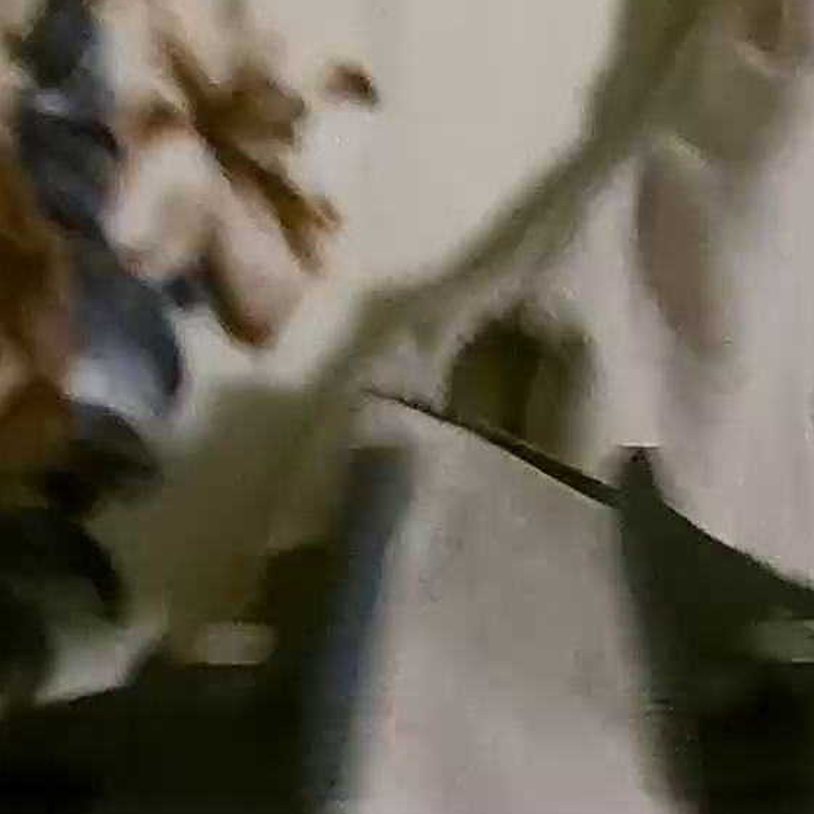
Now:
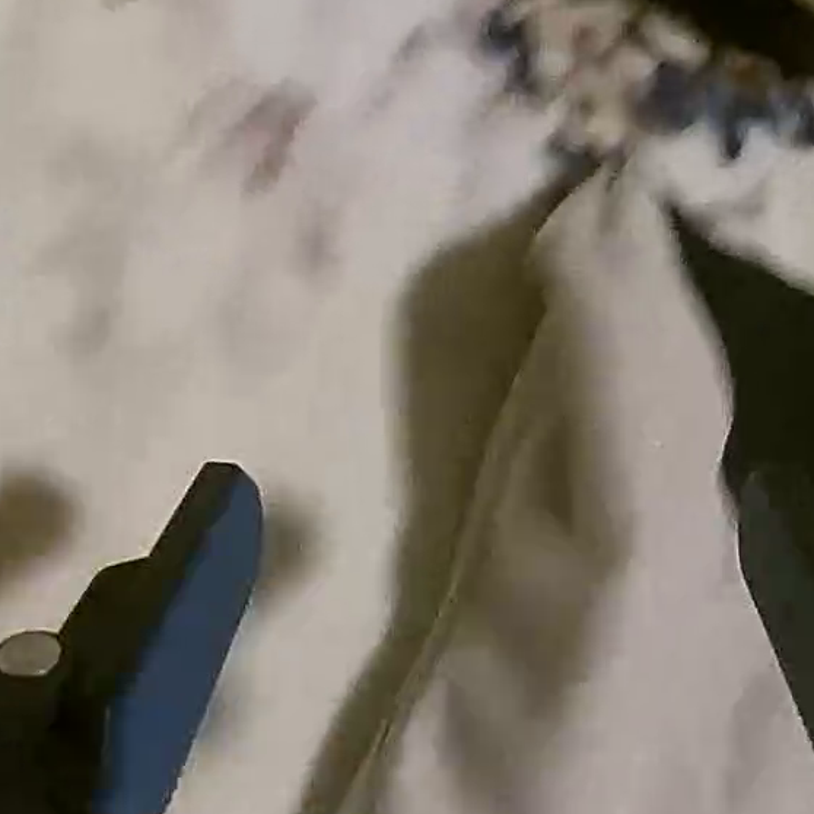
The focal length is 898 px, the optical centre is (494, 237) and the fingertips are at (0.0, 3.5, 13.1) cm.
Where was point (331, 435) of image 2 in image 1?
out of view
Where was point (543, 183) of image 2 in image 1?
out of view
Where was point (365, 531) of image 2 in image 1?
[580, 52]
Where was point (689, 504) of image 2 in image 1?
out of view
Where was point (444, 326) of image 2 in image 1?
out of view
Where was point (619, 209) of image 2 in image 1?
out of view
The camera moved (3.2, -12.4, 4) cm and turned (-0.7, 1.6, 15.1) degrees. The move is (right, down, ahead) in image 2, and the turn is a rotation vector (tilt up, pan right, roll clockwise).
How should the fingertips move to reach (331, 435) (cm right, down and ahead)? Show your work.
Same point in image 1: out of view, so can't triangulate
Estimated depth: about 19.6 cm
Right of the camera = (x - centre x) * depth / focal length = (331 - 494) * 19.6 / 898 = -3.6 cm
Down from the camera = (y - centre y) * depth / focal length = (435 - 237) * 19.6 / 898 = 4.3 cm
Offset = (right, down, depth) - fingertips = (-3.6, 4.3, 19.6) - (0.0, 3.5, 13.1) = (-3.6, 0.8, 6.5) cm
Would closing now pinch that exact spot? no
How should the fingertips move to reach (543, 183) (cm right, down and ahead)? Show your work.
Same point in image 1: out of view, so can't triangulate
Estimated depth: about 24.1 cm
Right of the camera = (x - centre x) * depth / focal length = (543 - 494) * 24.1 / 898 = 1.3 cm
Down from the camera = (y - centre y) * depth / focal length = (183 - 237) * 24.1 / 898 = -1.4 cm
Offset = (right, down, depth) - fingertips = (1.3, -1.4, 24.1) - (0.0, 3.5, 13.1) = (1.3, -4.9, 11.0) cm
Would closing now pinch that exact spot? no
